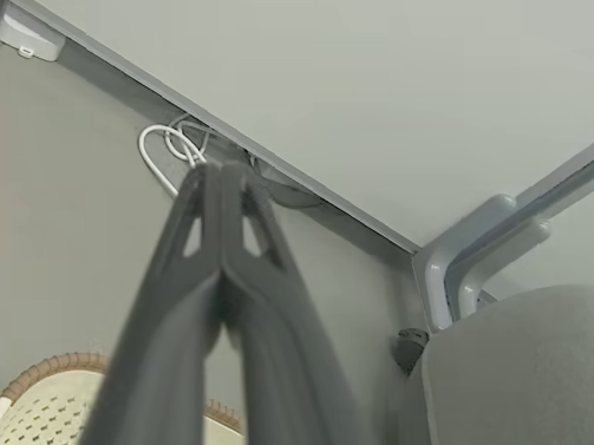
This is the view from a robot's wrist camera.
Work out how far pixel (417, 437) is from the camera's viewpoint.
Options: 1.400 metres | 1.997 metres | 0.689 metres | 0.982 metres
0.689 metres
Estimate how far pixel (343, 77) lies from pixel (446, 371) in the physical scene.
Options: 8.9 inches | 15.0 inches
15.0 inches
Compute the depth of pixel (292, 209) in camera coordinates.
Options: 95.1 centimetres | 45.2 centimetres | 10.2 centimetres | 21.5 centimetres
95.1 centimetres
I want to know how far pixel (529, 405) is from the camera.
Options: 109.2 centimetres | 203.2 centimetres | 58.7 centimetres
58.7 centimetres
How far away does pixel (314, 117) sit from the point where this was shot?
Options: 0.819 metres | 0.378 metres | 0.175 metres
0.819 metres
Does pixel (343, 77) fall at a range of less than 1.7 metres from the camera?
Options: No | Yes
Yes
